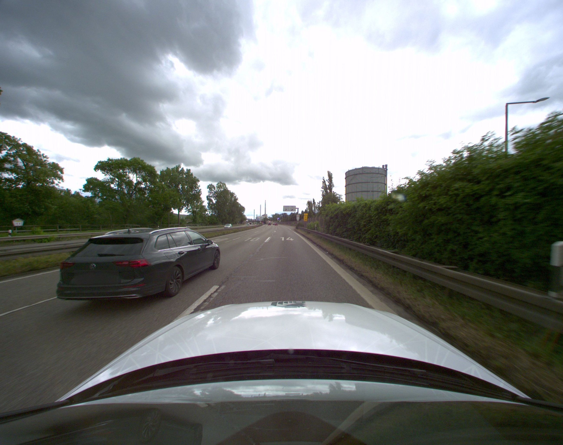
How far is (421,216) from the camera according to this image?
17.3ft

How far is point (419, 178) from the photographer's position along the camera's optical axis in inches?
193

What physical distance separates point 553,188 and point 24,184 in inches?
1690

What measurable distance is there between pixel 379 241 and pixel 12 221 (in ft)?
128

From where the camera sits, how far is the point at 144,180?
4124 cm

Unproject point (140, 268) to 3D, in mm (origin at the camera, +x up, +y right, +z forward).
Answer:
(-781, -2432, 3544)

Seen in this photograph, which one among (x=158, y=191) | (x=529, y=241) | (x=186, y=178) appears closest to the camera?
(x=529, y=241)

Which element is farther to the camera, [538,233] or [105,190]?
[105,190]

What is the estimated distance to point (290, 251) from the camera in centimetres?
1090

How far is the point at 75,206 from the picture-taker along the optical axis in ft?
115

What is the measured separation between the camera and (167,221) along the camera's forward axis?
208 ft

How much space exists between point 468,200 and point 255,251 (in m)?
9.21

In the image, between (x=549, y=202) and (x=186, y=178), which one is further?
(x=186, y=178)

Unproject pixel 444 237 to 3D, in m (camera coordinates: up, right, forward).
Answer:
(-0.34, 3.27, 4.32)

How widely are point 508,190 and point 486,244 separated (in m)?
0.86

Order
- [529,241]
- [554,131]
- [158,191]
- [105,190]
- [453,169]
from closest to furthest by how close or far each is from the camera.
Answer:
[529,241] < [554,131] < [453,169] < [105,190] < [158,191]

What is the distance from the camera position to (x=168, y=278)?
168 inches

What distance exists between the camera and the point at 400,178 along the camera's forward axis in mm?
6390

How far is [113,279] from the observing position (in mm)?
3030

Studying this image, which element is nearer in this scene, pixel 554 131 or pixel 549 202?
pixel 549 202

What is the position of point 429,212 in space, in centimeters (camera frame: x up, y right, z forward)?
(20, 331, 486)

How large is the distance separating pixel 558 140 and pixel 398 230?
3924mm

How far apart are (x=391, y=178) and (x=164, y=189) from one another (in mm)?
48725
